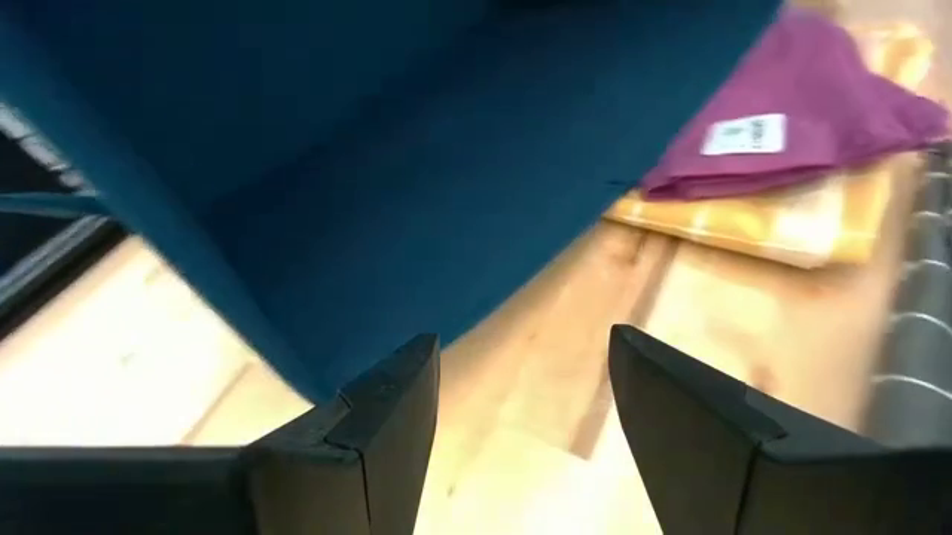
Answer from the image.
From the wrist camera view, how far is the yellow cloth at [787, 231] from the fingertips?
~170 mm
